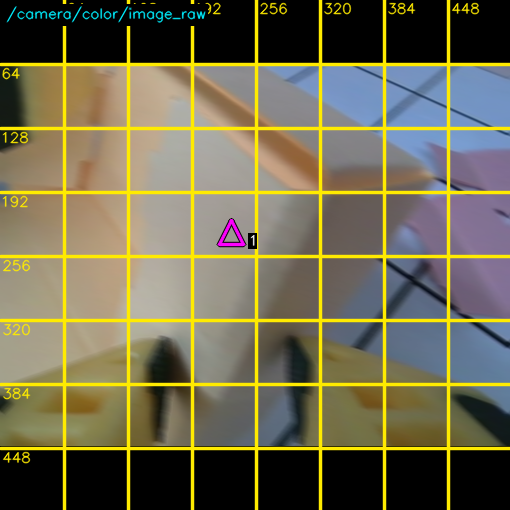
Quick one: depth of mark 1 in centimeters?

~7.8 cm

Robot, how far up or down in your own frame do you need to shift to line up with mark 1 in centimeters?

3.5 cm up

